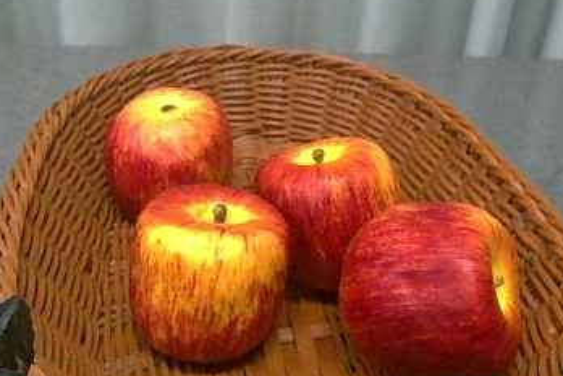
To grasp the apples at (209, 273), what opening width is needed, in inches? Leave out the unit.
2.5

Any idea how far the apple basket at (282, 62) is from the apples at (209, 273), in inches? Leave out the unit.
9.3

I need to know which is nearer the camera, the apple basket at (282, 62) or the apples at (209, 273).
apples

